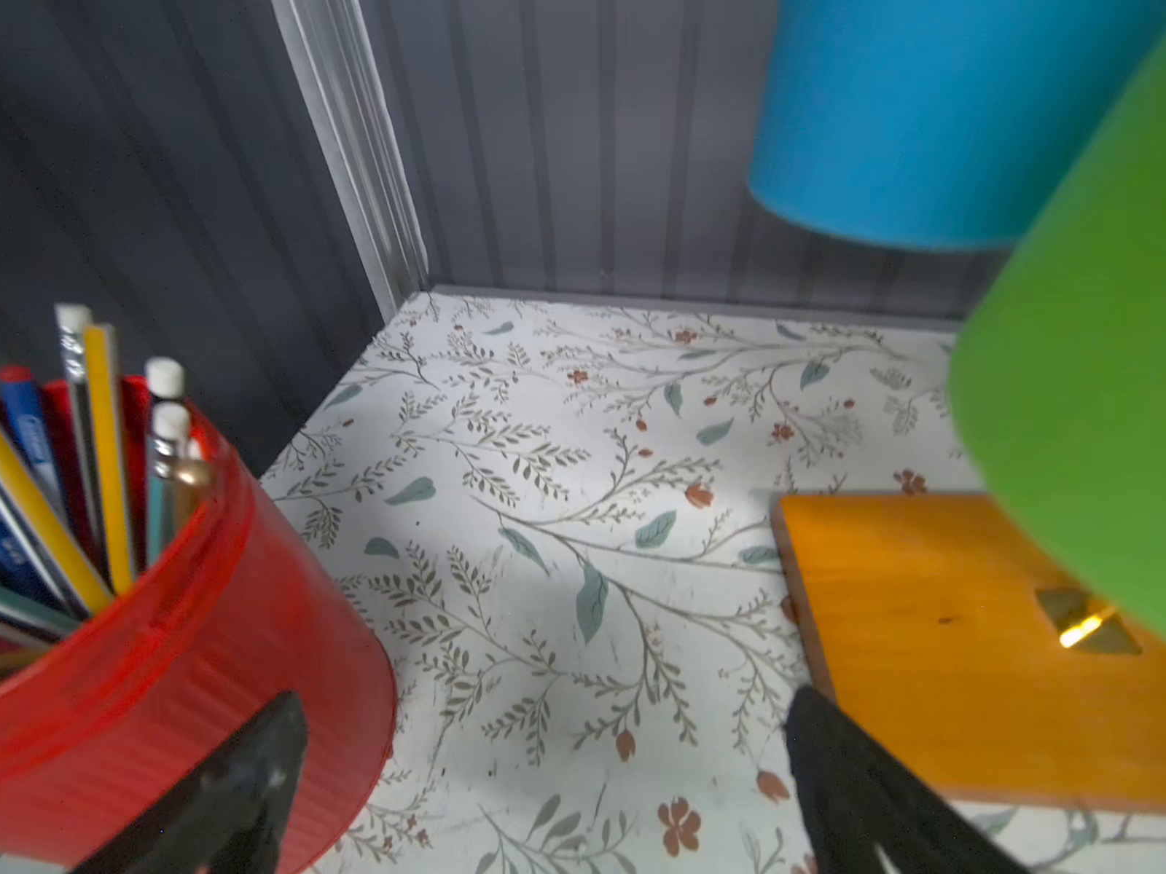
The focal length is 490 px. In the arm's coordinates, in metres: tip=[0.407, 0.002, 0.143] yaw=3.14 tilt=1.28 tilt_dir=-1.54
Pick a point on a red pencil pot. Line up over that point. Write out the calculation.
Red pencil pot: at (26, 775)
Where the gripper would land: (576, 854)
Offset right in the picture ≈ -0.101 m
Offset up in the picture ≈ -0.006 m, ignoring height (the point only appears above the landing spot because of the viewpoint)
Picture right, in the arm's axes = (cos(yaw), sin(yaw)) = (cos(3.14), sin(3.14)) = (-1.000, 0.002)
Picture up, in the arm's axes = (-sin(yaw), cos(yaw)) = (-0.002, -1.000)
Move = offset right × picture right + offset up × picture up = -0.101 × (-1.000, 0.002) + (-0.006) × (-0.002, -1.000) = (0.101, 0.006) m
Target = tip + move = (0.407, 0.002) + (0.101, 0.006) = (0.508, 0.008) m
Length of the move = √(0.101² + 0.006²) = 0.101 m
Lined up before moving (within 0.02 m)? 0.101 ≥ 0.02, so no
